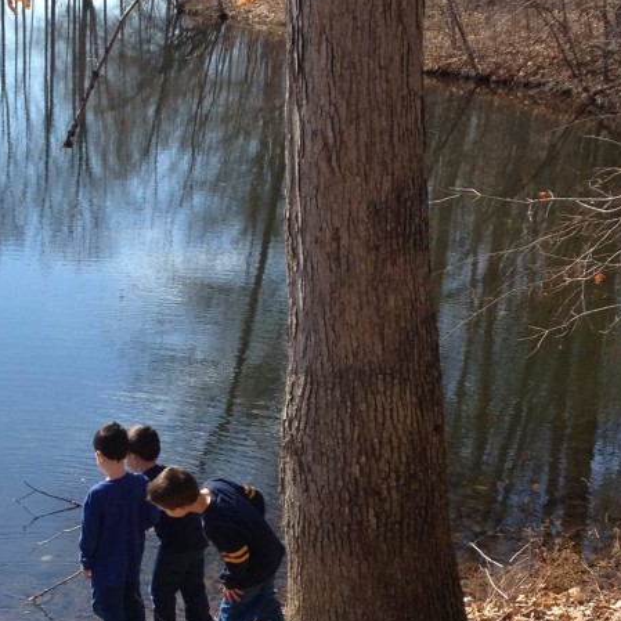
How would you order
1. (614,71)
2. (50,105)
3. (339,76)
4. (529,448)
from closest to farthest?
(339,76)
(529,448)
(614,71)
(50,105)

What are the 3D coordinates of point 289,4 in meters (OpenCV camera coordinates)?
(-0.07, -0.99, 5.04)

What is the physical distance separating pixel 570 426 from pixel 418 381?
7.81 metres

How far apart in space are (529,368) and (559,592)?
5.34 metres

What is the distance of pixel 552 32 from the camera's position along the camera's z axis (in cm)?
2467

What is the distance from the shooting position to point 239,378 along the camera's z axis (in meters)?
13.1

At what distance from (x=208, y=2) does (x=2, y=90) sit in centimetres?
1532

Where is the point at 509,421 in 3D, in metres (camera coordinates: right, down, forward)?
(1.63, 0.91, 12.79)

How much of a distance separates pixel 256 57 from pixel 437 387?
3040 cm

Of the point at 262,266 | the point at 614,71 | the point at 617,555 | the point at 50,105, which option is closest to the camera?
the point at 617,555

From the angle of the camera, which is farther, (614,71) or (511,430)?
(614,71)

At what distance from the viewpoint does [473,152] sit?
23.5m

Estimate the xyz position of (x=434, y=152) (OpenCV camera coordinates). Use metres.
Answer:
(1.86, -2.37, 23.47)

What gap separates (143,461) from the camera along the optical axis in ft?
24.9

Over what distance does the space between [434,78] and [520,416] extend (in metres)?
18.1

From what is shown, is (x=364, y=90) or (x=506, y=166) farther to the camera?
(x=506, y=166)

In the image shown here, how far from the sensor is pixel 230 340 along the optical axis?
46.6ft

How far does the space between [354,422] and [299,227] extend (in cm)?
66

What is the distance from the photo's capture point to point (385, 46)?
494 centimetres

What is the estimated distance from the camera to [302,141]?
5006mm

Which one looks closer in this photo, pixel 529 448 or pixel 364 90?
pixel 364 90

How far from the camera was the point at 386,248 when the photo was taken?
16.5ft

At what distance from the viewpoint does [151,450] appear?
7638mm
